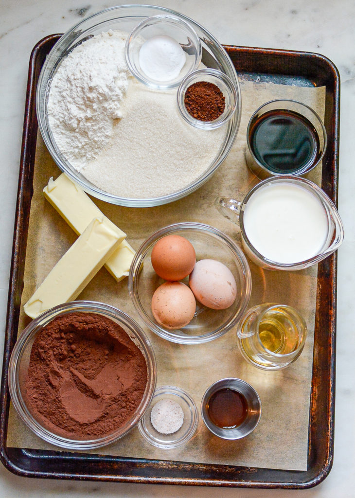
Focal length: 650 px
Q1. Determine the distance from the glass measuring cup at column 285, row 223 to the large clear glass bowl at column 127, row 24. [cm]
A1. Estimated: 25.9cm.

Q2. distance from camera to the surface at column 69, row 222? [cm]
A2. It's about 62.9cm away.

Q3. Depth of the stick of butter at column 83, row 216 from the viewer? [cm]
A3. Estimated at 62.9cm.

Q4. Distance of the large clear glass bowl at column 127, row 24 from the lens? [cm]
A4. 66.1cm.

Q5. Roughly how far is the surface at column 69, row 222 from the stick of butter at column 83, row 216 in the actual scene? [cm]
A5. approx 1.4cm

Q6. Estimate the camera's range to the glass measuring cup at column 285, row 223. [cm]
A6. Roughly 61.1cm from the viewpoint.

